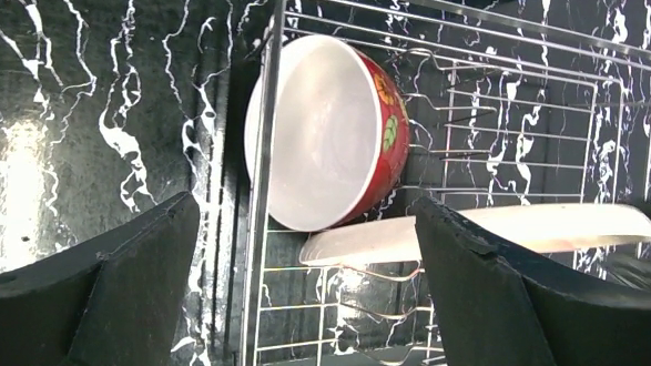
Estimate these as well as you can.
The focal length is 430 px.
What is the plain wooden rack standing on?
The rack is metal wire, and it's on a dark surface with white veins.
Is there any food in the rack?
No, there is no food visible in the rack.
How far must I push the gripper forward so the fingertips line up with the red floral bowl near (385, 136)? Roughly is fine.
6 centimetres ahead.
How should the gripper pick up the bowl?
Pinch its rim gently and lift it clear of the wires.
